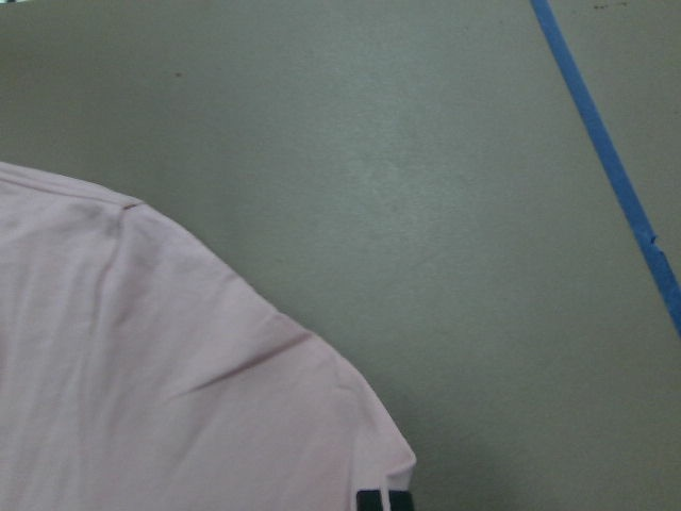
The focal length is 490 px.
How much distance separates the camera from the point at 171,139? 10.4 inches
So how far away from us is the point at 179,201 in this picture? 9.9 inches
Work out how far the point at 530,97 is from the camera's viewpoint. 10.6 inches
Depth of the point at 521,445 from the viewer? 8.0 inches
Guess how far the point at 229,373 is from the lens. 8.6 inches
Please report the distance between the lens and the point at 287,349. 8.7 inches
How far from the camera would you say the point at 115,110 is? 10.7 inches
